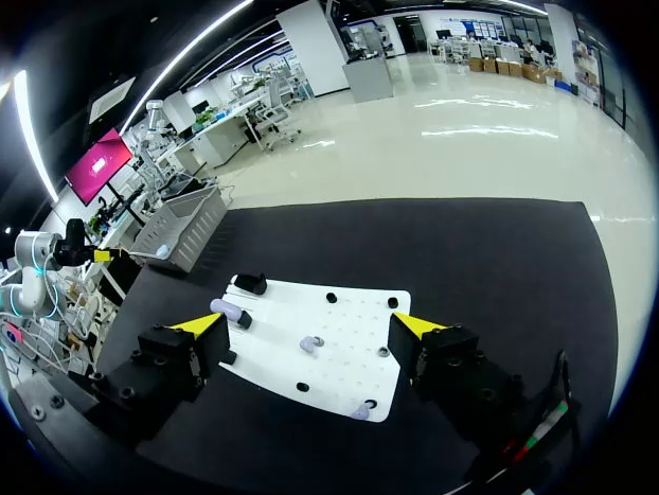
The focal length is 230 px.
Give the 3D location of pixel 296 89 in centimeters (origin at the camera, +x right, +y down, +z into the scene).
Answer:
(-70.1, -355.5, 410.4)

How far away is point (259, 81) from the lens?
11.264 ft

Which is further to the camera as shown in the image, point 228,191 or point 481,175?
point 228,191

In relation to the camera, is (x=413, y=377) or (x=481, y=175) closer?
(x=413, y=377)

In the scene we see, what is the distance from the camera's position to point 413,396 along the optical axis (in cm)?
18.5

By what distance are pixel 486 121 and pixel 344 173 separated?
1.75 m

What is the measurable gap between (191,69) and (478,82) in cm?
610.6

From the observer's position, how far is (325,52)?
10.746 feet

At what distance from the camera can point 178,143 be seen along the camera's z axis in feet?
9.84

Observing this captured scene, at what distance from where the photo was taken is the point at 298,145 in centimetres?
265.7

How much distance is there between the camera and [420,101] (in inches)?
97.63

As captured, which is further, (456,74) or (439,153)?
(456,74)

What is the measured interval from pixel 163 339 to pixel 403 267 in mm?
281

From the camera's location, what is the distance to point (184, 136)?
2.97 m

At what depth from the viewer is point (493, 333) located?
0.627 feet

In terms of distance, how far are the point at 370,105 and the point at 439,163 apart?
6.804 feet

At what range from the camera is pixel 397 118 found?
2.30 m

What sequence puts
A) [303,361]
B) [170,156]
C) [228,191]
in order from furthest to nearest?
1. [170,156]
2. [228,191]
3. [303,361]

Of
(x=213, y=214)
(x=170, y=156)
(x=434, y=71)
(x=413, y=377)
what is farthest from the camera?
(x=434, y=71)

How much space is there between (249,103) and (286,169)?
1.75 meters

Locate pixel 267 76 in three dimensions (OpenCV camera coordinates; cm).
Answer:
(-121.4, -348.7, 347.5)

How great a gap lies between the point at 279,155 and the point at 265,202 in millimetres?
1031

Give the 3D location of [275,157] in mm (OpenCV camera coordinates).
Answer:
(-676, -1153, 2651)
